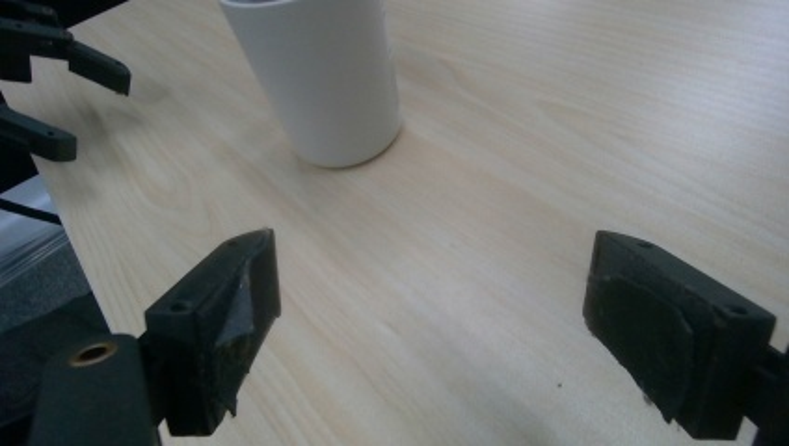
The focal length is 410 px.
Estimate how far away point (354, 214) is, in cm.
21.4
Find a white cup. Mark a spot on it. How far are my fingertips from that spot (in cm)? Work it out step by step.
Where the fingertips would meet: at (425, 246), depth ≈ 11.2 cm
White cup: at (313, 41), depth ≈ 17.3 cm
Ahead = object depth - fingertip depth = 17.3 - 11.2 = 6.1 cm
Right of the fingertips ≈ -4.3 cm
Down from the fingertips ≈ -8.4 cm
Straight-line distance = sqrt(ahead^2 + right^2 + down^2) = sqrt(6.1^2 + (-4.3)^2 + (-8.4)^2) = 11.2 cm
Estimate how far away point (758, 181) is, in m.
0.183
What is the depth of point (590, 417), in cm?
13.8
